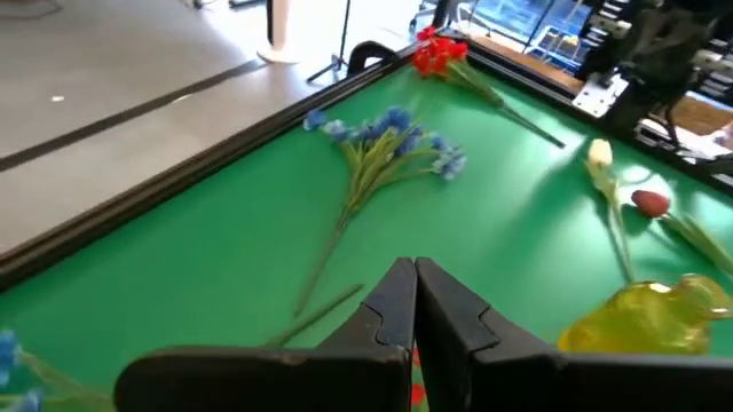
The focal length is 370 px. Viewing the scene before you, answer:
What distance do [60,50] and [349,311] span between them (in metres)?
2.39

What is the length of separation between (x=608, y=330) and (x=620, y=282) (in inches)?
6.11

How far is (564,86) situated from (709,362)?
79.9 centimetres

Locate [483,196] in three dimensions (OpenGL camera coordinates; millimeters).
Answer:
(145, 17, -474)

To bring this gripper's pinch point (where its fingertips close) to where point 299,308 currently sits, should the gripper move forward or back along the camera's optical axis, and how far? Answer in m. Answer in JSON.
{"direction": "forward", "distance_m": 0.218}

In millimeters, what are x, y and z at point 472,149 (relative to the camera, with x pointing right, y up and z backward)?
(148, 87, -538)

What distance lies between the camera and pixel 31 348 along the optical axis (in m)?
0.27

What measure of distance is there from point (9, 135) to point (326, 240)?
1.79 meters

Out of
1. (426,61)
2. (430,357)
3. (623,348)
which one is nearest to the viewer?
(430,357)

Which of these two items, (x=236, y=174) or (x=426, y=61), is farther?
(x=426, y=61)

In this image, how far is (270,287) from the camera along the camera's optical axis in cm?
33.6

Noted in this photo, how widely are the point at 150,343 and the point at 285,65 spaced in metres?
2.25

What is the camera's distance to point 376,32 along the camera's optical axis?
9.210 ft

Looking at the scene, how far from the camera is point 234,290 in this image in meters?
0.33

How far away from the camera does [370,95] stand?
1.892 feet

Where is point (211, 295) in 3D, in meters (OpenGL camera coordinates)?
(-0.137, -0.075, -0.319)

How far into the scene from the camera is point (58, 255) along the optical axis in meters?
0.30

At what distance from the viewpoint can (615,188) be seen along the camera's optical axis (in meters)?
0.52

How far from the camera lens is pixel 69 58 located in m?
1.86

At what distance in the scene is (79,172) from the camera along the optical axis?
1.42 metres

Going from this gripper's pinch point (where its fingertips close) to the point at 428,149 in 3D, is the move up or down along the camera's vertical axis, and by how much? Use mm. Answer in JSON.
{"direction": "up", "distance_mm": 99}

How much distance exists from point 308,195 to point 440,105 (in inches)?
11.73

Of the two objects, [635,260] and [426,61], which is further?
[426,61]

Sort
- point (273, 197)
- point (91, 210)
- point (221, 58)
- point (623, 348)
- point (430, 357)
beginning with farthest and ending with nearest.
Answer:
point (221, 58) → point (273, 197) → point (91, 210) → point (623, 348) → point (430, 357)

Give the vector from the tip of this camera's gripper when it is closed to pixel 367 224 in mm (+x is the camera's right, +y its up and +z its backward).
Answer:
(-13, 2, -297)

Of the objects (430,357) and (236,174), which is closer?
(430,357)

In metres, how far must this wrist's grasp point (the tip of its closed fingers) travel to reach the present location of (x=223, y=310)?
0.25
